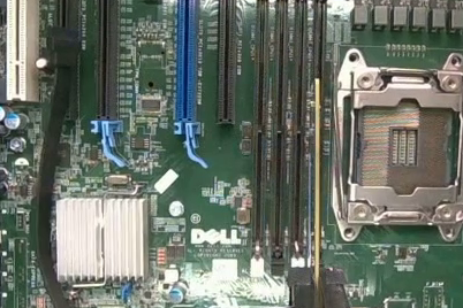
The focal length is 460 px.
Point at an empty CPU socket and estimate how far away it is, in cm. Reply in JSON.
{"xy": [402, 146], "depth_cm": 24.6}
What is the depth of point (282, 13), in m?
0.238
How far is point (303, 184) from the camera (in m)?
0.242
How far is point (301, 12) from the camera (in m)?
0.239
